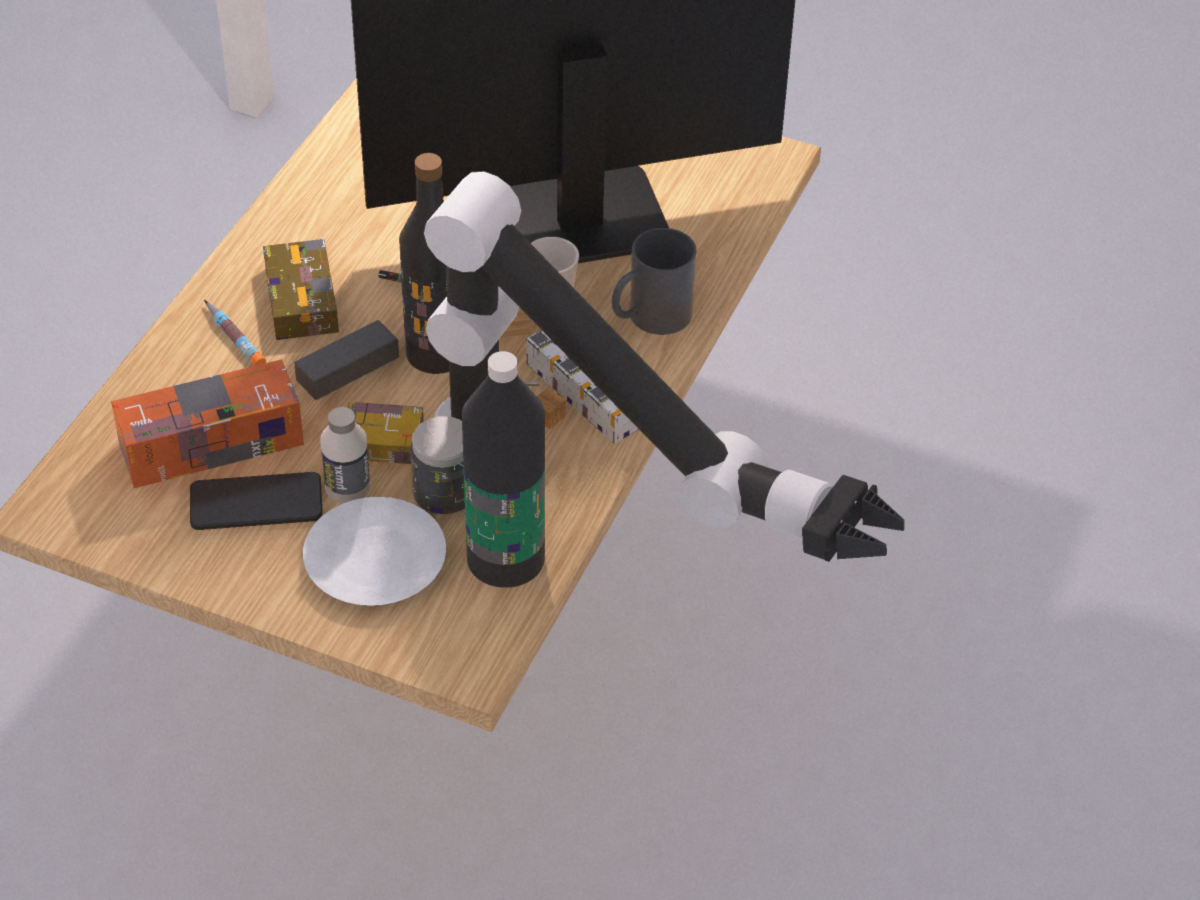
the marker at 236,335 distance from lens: 2.81 m.
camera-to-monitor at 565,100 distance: 2.81 m.
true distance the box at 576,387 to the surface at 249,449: 0.39 m.
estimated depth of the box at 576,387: 2.73 m.
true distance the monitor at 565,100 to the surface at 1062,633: 1.15 m.
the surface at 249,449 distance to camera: 2.68 m.
